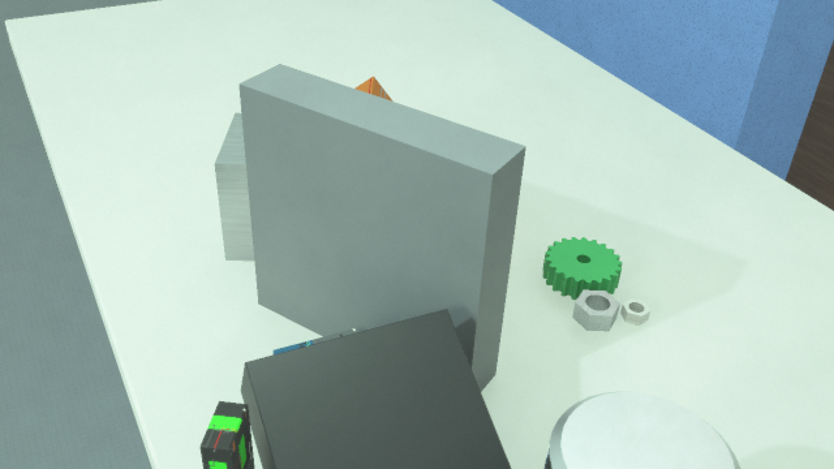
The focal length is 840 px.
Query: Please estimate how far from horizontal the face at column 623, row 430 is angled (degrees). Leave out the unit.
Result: 0
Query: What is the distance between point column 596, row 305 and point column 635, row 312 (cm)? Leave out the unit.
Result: 2.7
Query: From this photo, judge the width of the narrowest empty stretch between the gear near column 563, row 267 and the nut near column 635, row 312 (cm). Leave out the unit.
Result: 1.6
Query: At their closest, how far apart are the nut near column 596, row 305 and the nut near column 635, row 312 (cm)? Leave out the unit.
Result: 0.5
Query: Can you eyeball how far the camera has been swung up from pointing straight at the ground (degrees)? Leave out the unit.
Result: 55
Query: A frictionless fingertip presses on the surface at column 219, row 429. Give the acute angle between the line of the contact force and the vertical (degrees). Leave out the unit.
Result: 0
